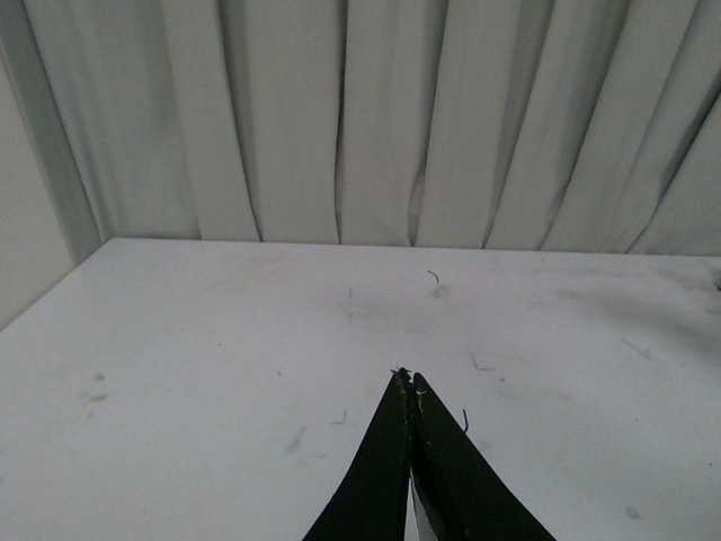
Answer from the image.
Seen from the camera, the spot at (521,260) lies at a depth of 683 mm.
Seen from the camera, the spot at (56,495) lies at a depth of 344 mm.
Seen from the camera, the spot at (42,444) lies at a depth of 383 mm.
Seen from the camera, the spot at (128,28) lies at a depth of 527 mm.
